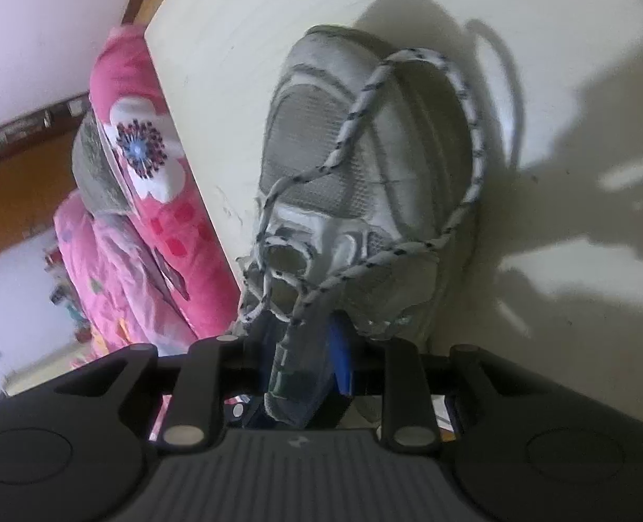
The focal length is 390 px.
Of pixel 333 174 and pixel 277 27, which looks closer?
pixel 333 174

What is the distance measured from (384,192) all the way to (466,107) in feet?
0.15

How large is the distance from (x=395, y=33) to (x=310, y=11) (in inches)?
2.40

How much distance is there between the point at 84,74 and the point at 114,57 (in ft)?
5.78

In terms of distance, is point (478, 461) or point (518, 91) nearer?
point (478, 461)

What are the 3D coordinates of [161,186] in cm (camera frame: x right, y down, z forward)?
(-34.4, -15.9, 78.4)

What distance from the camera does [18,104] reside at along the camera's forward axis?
5.650 ft

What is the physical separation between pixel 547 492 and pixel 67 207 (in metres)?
1.59

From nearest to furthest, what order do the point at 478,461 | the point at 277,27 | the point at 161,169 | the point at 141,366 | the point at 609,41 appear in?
the point at 478,461 → the point at 141,366 → the point at 609,41 → the point at 277,27 → the point at 161,169

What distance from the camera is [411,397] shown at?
2.81 inches

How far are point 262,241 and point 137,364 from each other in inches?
3.74

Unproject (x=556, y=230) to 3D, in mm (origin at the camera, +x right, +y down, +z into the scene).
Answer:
(108, -12, 157)

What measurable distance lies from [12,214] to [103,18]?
1820 millimetres

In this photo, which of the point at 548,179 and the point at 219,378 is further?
the point at 548,179

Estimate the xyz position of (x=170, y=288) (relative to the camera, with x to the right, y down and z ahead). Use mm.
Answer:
(-405, 77, 1000)

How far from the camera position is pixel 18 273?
2.46 meters

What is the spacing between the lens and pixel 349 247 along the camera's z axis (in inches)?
6.25

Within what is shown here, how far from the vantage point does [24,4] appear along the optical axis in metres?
0.96

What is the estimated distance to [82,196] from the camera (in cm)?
114.5

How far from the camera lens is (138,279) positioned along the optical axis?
1024mm

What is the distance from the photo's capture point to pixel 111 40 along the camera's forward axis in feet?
2.25

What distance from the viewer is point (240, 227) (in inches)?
14.55

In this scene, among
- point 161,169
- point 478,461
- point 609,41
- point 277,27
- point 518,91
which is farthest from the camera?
point 161,169
